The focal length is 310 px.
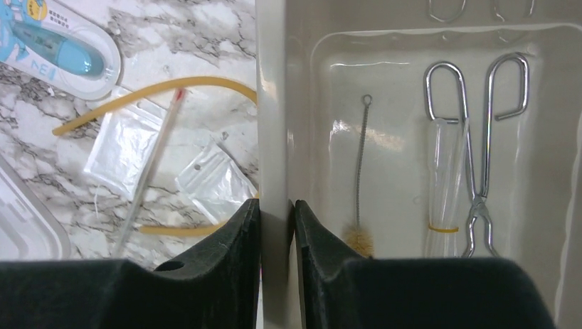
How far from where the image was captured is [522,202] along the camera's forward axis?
246 mm

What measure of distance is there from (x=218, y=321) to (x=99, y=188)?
0.308 metres

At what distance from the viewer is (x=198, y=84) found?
10.97 inches

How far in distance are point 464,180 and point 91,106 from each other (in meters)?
0.346

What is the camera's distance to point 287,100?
118 mm

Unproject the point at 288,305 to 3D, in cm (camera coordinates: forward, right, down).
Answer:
(13.0, -0.1, 6.0)

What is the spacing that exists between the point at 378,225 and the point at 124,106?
25.7 cm

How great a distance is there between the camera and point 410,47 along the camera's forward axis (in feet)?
0.768

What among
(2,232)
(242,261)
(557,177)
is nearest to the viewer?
(242,261)

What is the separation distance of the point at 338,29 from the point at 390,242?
18.0 cm

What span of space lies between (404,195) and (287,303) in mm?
162

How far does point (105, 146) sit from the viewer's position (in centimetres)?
29.7

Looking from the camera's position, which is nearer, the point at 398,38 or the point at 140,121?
the point at 398,38

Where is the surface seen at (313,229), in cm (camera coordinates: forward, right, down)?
(10.2, 0.7, 2.2)

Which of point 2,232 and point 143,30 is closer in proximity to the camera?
point 143,30

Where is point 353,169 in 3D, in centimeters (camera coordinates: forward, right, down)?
(25.7, 5.2, 0.4)

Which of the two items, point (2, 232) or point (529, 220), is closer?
point (529, 220)

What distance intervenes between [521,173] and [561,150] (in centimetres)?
3.0

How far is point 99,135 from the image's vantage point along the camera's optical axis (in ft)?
0.977

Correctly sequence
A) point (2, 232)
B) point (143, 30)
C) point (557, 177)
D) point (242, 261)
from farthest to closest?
1. point (2, 232)
2. point (143, 30)
3. point (557, 177)
4. point (242, 261)

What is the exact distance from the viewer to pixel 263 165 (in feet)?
0.393

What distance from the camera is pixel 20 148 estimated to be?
0.318 metres

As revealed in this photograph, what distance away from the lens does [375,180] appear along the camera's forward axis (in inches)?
10.09
